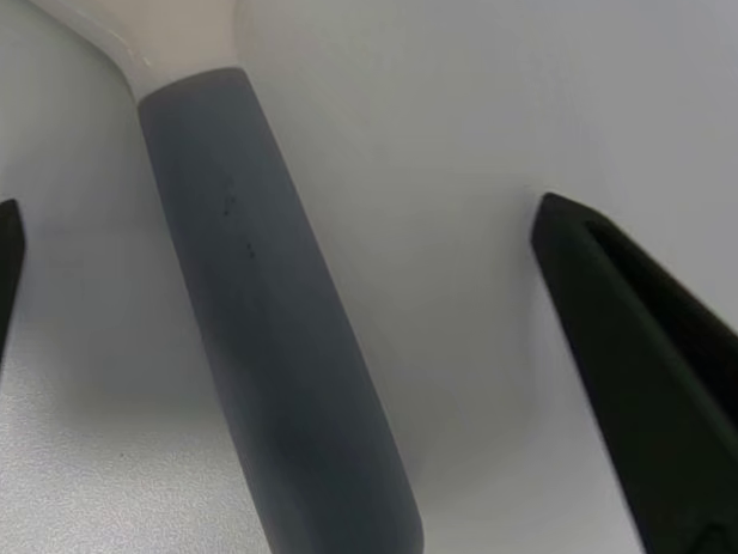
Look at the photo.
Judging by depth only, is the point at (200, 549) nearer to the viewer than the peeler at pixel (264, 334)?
no
